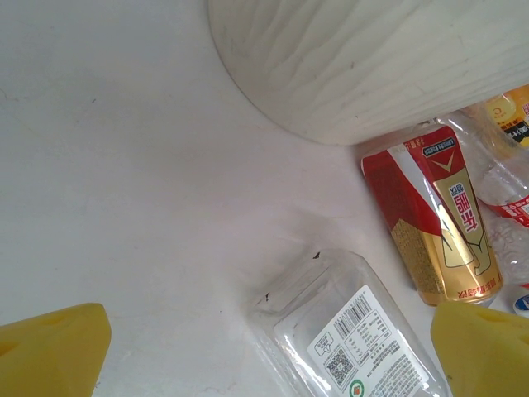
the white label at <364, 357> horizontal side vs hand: Right.
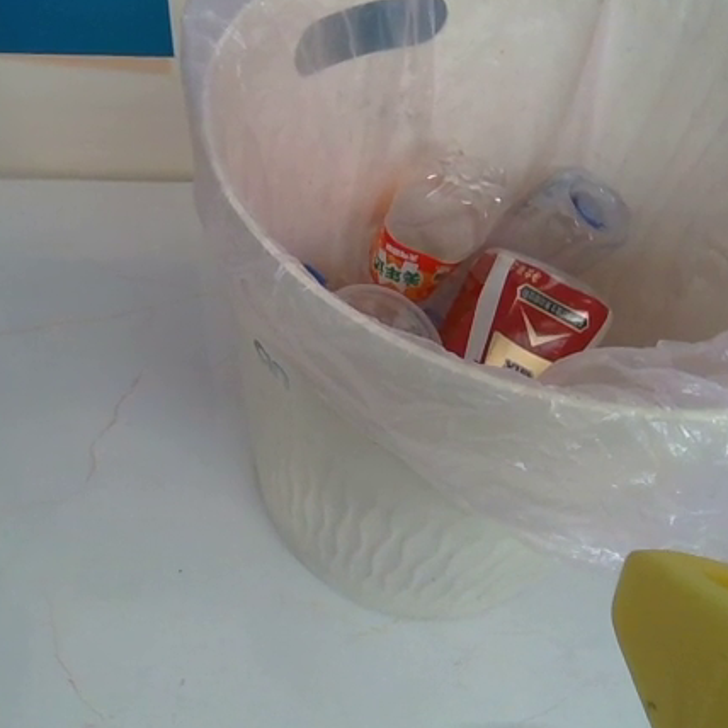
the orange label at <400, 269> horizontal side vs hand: Right.
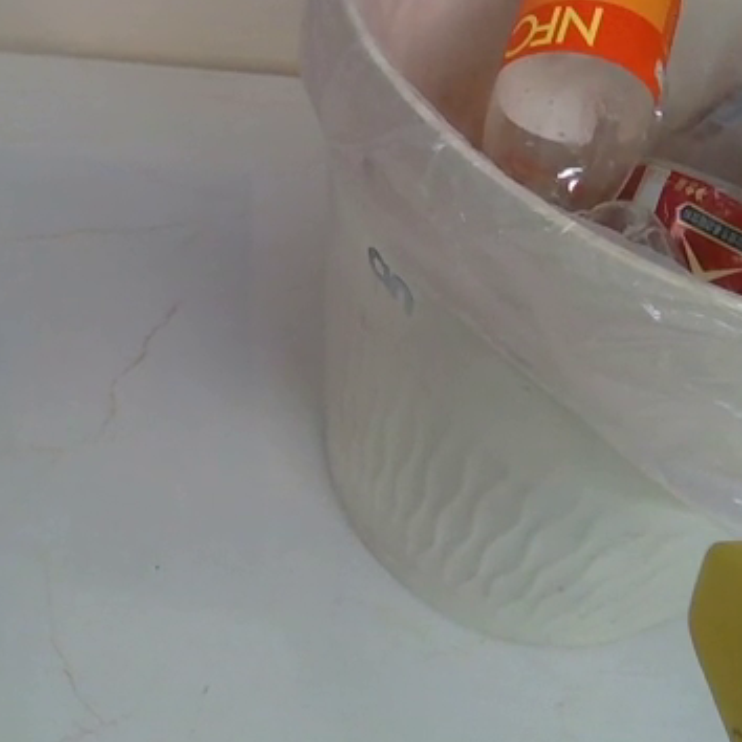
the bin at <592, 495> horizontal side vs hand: Right.
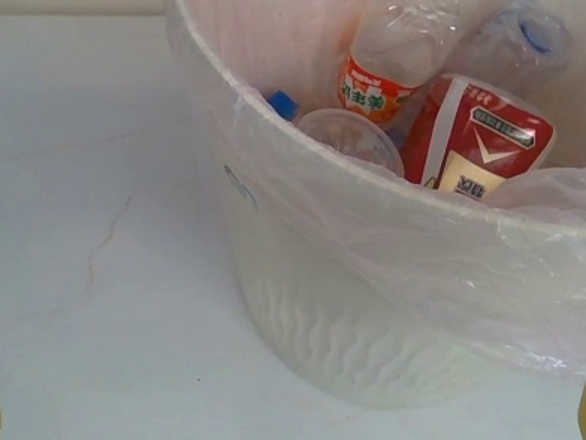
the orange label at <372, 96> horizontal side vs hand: Right.
